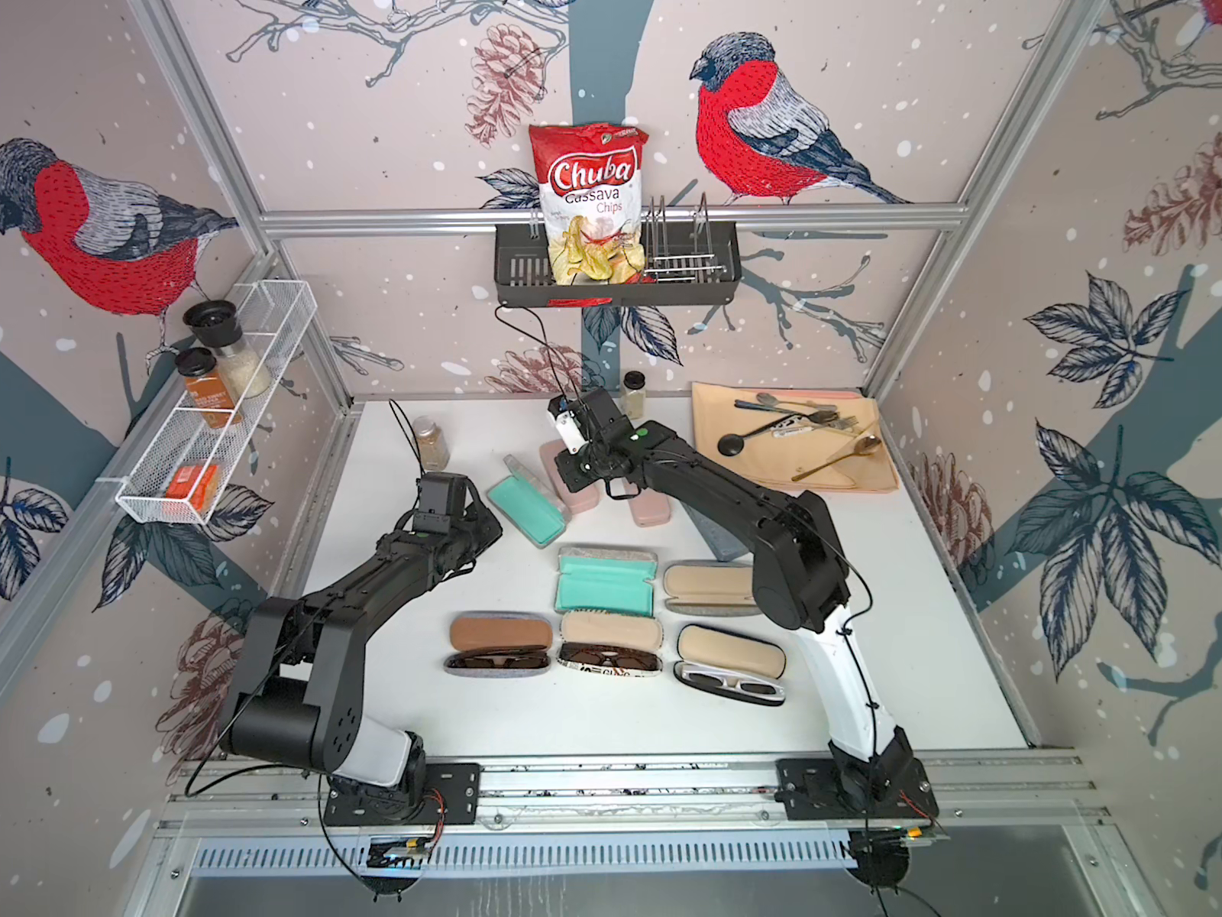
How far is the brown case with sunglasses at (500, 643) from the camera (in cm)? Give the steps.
Edges: (447, 643), (554, 643)
Physical size ≈ 17.1 cm
Apparent size = 554 − 447 = 107 px
Focal length ≈ 560 px
Distance from the camera = focal length × physical size ÷ apparent size = 560 × 17.1 ÷ 107 = 89.5 cm
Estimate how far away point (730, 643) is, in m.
0.85
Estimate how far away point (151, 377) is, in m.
0.74
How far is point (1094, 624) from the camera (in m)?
0.75
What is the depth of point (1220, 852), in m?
0.61
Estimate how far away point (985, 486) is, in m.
0.94
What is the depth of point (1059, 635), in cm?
80.3
